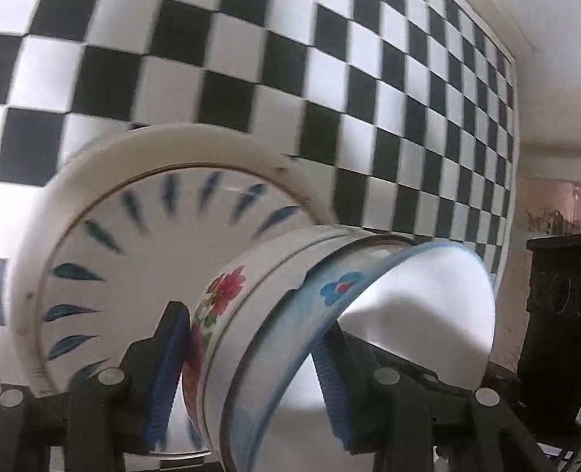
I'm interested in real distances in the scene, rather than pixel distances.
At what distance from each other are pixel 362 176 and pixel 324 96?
0.071 metres

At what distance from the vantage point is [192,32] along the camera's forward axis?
7.04 inches

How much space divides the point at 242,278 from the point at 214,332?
19mm

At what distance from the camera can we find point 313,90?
0.233m

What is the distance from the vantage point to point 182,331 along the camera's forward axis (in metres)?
0.098

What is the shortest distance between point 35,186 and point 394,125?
0.275m

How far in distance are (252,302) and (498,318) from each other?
0.658 meters

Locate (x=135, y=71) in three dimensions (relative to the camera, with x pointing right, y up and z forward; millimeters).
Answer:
(-85, 93, 166)

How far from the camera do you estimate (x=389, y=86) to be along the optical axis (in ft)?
0.905

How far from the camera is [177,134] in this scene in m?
0.146

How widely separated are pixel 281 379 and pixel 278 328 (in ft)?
0.046

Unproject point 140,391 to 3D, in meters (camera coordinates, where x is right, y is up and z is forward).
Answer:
(-0.033, -0.036, 0.068)

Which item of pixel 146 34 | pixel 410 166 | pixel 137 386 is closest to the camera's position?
pixel 137 386

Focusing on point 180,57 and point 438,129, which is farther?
point 438,129

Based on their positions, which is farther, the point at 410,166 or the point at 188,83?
the point at 410,166

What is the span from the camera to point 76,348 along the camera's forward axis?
14.6cm

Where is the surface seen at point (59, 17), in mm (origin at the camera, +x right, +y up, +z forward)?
(-125, 123, 133)

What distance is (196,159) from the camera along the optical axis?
0.153 meters

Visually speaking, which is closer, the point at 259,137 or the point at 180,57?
the point at 180,57

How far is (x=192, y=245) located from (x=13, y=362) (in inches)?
5.38

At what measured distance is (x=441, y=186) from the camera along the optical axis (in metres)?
0.340

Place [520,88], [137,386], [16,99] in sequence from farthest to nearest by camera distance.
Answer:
[520,88], [16,99], [137,386]

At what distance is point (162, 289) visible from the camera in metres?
0.179
